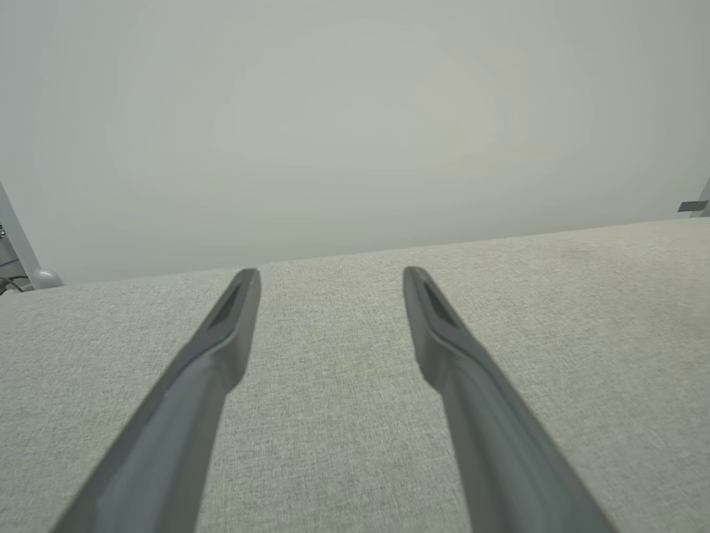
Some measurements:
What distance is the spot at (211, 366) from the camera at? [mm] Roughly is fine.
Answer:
71 mm.
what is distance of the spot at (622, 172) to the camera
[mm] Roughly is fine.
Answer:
640 mm.
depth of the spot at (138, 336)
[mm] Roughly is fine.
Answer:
255 mm.
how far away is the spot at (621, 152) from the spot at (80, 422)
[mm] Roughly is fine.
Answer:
784 mm.
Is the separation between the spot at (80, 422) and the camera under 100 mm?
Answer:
No.
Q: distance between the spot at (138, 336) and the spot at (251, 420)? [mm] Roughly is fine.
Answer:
122 mm.
